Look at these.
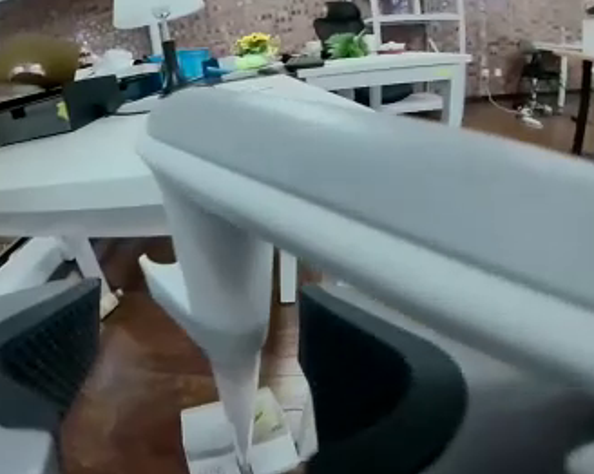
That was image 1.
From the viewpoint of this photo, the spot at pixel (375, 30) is 211.0 cm away.
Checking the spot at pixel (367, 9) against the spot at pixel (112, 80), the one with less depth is the spot at pixel (112, 80).
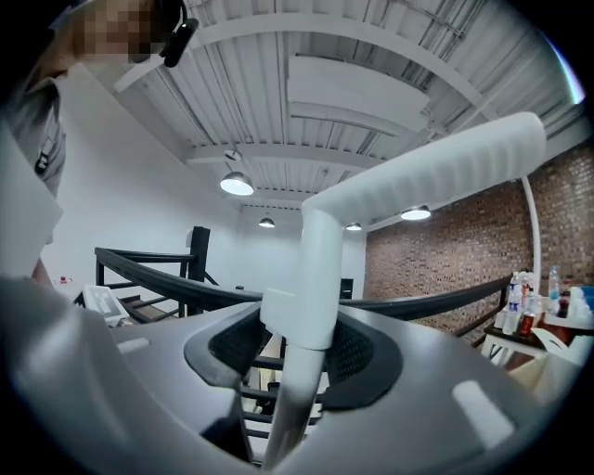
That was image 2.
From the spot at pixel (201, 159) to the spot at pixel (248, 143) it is 99.5 cm.
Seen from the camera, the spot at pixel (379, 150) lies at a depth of 207.5 cm.
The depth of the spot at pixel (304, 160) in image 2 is 225.9 cm.
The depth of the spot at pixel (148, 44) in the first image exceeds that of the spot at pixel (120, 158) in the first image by 201.2 cm.
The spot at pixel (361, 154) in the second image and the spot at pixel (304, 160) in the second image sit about 111.2 cm from each other.
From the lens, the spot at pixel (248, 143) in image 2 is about 230.3 cm away.
